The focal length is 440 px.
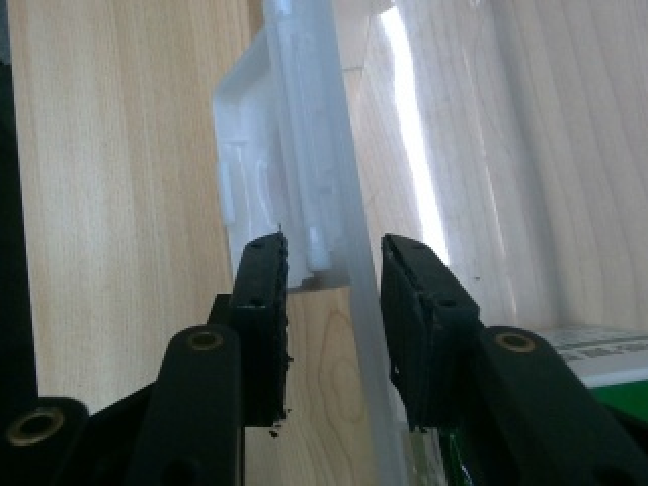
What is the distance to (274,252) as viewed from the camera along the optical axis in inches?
3.72

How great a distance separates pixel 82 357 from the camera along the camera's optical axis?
18.0cm

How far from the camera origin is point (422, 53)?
0.19 m

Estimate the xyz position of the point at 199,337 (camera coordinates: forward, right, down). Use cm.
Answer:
(7.2, -2.1, 1.6)

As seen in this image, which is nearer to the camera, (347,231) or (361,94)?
(347,231)

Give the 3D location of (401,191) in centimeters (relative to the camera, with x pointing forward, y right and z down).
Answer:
(18.5, 3.2, -2.1)

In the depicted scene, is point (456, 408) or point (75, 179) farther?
point (75, 179)

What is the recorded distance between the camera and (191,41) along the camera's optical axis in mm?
196

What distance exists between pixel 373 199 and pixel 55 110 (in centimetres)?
15.0

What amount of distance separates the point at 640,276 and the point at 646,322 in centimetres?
1.8

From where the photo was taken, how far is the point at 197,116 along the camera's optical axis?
0.19 m

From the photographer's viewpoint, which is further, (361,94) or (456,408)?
(361,94)

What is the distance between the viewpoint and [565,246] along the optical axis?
0.594 feet

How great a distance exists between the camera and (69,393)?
0.18m

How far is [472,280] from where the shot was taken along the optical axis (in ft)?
0.59

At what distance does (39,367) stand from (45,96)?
0.12 meters

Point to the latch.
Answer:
(258, 173)

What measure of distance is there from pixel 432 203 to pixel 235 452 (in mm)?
151
